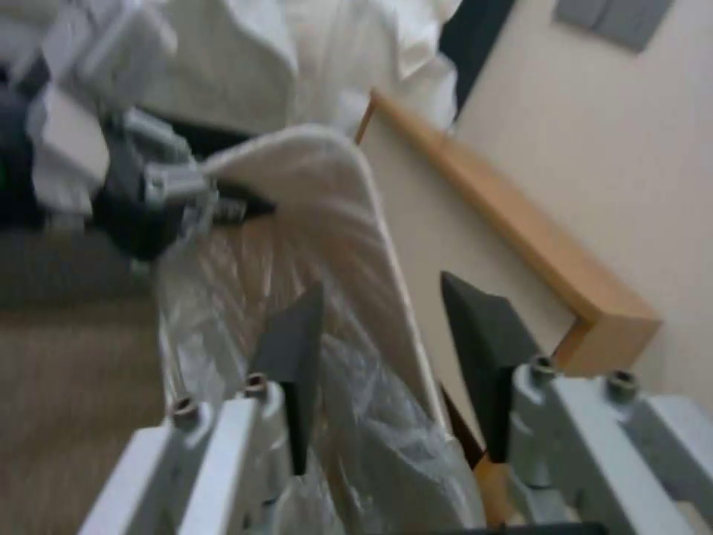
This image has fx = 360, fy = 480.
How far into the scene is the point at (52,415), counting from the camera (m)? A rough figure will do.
About 0.50 metres
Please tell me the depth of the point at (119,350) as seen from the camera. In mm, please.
About 602 millimetres
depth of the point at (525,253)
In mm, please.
About 362 millimetres
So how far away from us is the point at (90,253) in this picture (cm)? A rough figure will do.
About 57 centimetres
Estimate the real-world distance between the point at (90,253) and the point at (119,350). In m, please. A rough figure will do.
About 0.13 metres
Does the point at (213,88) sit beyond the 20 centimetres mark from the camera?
Yes
